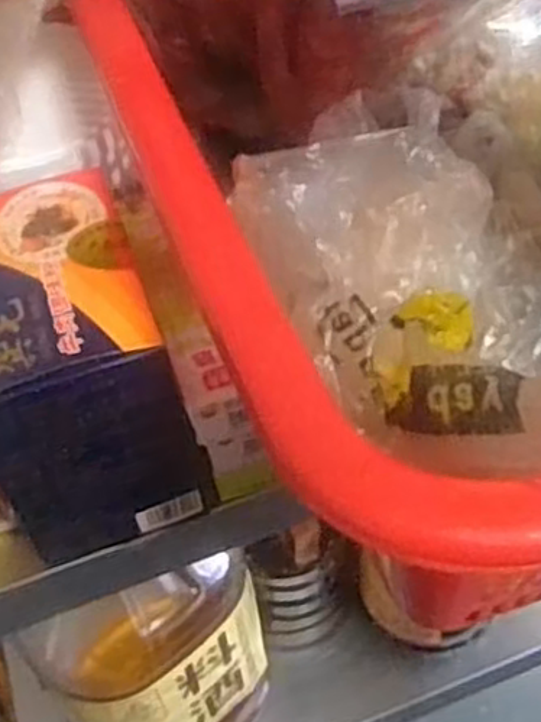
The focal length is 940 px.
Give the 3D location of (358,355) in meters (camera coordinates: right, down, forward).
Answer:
(0.026, -0.002, 0.280)

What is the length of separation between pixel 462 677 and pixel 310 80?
516 millimetres

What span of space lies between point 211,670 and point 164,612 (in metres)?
0.083

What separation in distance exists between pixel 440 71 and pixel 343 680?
525 millimetres

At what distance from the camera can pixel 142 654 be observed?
0.558 meters

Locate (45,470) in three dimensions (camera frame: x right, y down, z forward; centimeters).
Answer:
(-9.1, 4.4, 38.0)

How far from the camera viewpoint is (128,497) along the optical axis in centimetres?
40.6

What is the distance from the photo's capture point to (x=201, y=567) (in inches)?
22.39

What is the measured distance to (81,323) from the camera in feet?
1.158

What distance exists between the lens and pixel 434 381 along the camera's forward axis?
0.240 meters

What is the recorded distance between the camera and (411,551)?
0.232m

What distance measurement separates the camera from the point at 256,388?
264 mm

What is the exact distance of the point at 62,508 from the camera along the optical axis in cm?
40.0

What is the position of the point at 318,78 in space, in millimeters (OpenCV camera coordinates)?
(23, -136, 454)

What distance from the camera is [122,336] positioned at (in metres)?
0.350
